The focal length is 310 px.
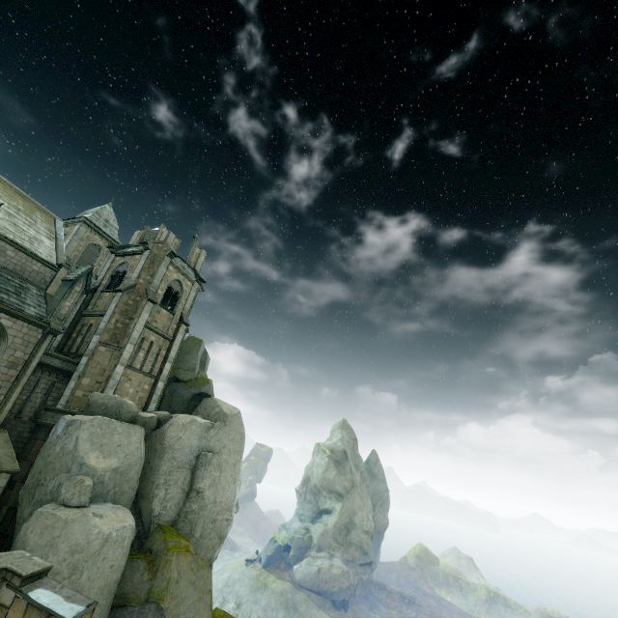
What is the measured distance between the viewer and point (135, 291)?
25.1 metres

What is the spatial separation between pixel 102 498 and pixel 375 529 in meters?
66.3

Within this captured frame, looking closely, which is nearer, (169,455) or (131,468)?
(131,468)

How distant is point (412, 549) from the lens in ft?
236

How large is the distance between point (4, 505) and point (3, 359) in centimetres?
835

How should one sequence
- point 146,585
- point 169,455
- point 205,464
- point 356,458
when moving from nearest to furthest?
point 146,585, point 169,455, point 205,464, point 356,458

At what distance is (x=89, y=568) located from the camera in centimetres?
1370

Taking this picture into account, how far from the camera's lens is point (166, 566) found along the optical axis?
1680cm

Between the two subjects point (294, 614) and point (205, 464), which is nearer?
point (205, 464)

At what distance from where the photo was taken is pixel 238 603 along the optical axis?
44.6 m

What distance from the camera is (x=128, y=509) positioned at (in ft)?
61.3

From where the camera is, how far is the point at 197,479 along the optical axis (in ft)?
71.5

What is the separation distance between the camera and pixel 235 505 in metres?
24.9

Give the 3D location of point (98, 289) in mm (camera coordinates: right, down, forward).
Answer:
(-18095, -1698, 26500)

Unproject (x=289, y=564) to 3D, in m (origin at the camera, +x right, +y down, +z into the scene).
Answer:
(-3.25, 41.97, 50.78)

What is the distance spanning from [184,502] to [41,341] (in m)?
14.2

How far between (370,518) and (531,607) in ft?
133

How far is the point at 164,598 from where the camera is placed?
51.8 feet

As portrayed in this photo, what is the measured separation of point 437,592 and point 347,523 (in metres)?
27.4

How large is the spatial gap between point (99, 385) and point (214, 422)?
8.91m

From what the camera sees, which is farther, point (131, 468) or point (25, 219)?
point (25, 219)

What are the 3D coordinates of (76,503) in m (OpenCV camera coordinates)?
(-11.64, 9.75, 15.48)

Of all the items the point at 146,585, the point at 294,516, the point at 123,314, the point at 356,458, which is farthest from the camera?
the point at 356,458
